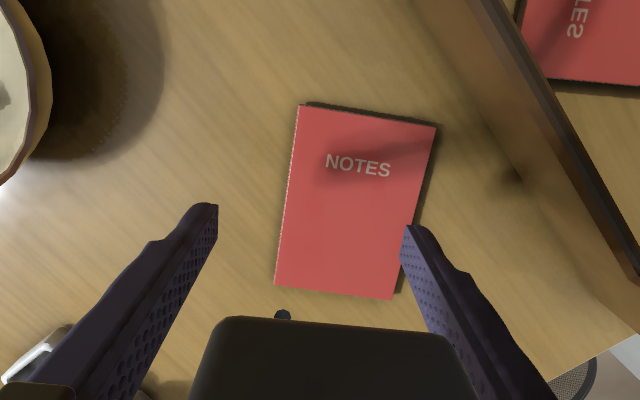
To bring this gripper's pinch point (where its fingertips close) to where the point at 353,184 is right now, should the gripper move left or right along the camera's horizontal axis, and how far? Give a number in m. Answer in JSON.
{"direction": "right", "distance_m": 0.023}

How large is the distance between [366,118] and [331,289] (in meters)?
0.106

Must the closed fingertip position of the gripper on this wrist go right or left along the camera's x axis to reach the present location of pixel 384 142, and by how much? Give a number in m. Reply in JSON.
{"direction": "right", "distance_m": 0.039}

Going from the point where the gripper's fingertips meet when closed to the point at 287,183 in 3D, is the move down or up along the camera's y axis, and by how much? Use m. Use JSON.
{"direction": "up", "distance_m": 0.023}

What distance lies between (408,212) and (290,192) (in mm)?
69

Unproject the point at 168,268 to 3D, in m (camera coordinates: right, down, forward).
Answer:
(-0.045, 0.020, 0.113)

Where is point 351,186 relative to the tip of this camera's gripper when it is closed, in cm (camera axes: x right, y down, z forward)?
(2.2, -2.1, 4.7)

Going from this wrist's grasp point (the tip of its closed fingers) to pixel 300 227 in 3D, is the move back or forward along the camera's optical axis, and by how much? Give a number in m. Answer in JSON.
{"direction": "forward", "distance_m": 0.055}

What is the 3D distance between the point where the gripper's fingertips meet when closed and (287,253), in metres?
0.065

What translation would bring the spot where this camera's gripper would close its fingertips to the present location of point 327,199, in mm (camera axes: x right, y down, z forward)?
(8, -14, 49)

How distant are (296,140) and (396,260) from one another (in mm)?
94

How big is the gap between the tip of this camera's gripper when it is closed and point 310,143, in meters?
0.059

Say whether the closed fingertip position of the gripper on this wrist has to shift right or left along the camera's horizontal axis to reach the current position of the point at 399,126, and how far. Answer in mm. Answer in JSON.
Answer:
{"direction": "right", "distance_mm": 46}

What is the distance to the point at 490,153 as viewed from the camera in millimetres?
216

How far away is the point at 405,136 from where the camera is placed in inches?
8.10

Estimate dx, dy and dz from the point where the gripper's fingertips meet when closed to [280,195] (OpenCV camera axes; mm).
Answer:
(-19, -16, 55)

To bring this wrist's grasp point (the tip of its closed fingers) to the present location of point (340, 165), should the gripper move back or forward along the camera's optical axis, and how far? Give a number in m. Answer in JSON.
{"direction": "forward", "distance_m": 0.043}

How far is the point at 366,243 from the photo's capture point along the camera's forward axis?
226 mm

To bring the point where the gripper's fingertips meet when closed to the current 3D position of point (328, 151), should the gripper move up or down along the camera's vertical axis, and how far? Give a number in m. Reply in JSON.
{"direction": "up", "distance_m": 0.040}

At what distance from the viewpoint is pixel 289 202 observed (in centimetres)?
21.8
